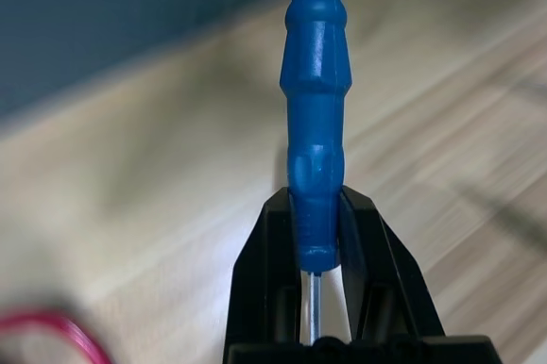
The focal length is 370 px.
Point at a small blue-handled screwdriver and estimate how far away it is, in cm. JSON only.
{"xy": [316, 80], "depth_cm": 11.2}
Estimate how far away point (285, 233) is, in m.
0.096
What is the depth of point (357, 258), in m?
0.093
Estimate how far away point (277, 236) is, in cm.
9.5
